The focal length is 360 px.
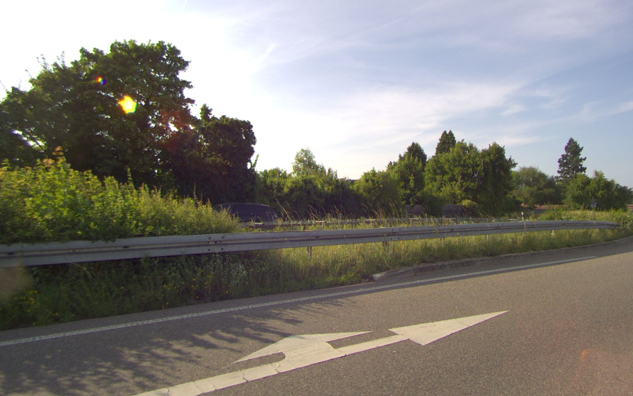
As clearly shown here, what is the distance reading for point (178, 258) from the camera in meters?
5.63

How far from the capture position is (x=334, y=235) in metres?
7.20

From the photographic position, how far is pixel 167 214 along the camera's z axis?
19.7ft

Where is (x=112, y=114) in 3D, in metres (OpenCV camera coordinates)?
(-12.26, -4.82, 21.27)

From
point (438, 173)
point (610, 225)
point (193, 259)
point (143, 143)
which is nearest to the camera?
point (193, 259)

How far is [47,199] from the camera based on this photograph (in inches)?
203

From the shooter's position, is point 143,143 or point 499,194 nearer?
point 143,143

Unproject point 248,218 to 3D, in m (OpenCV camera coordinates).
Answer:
(-1.89, 0.54, 9.88)

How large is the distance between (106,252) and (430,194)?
36.6 metres

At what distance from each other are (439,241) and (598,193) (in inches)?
2874

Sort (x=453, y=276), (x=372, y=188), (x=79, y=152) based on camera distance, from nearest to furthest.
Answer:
(x=453, y=276)
(x=79, y=152)
(x=372, y=188)

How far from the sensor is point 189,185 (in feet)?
79.8

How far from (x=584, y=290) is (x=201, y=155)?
25.2 meters

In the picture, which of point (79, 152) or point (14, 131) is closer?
point (14, 131)

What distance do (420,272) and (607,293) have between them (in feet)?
9.52

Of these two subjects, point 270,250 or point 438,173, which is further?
point 438,173

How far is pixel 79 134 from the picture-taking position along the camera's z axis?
21055 mm

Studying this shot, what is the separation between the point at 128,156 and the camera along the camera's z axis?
20731mm

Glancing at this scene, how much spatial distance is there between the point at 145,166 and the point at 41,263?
18.9 metres

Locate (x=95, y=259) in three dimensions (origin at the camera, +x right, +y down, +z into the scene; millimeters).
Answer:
(-3218, 863, 5148)

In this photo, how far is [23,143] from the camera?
1891 centimetres

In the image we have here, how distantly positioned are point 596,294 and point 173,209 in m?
7.22

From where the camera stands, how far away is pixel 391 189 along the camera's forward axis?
112 ft
